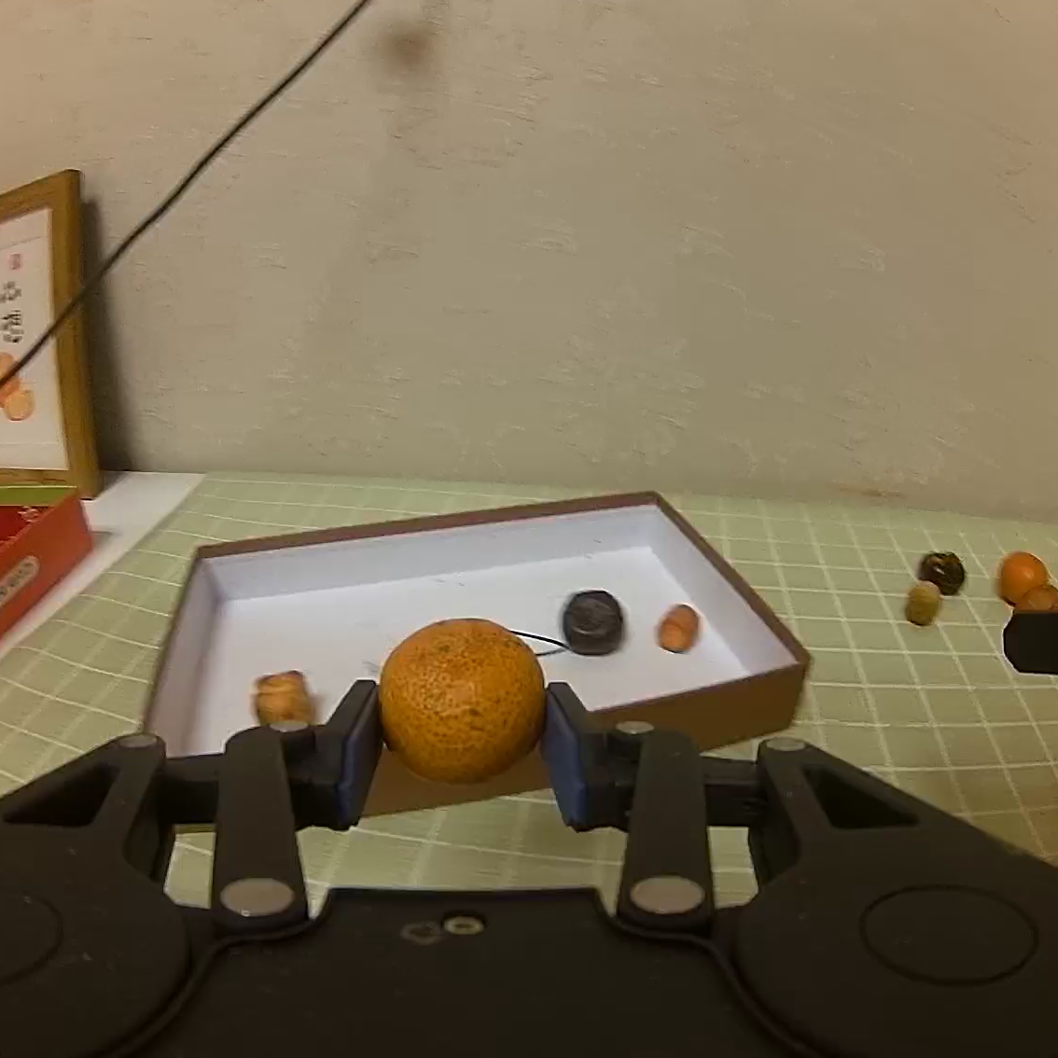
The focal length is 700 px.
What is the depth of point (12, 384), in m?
0.646
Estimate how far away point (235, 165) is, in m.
0.560
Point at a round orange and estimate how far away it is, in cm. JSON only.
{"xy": [462, 700], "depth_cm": 13.5}
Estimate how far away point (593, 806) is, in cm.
10.4
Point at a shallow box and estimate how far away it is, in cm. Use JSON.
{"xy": [706, 710], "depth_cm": 31.3}
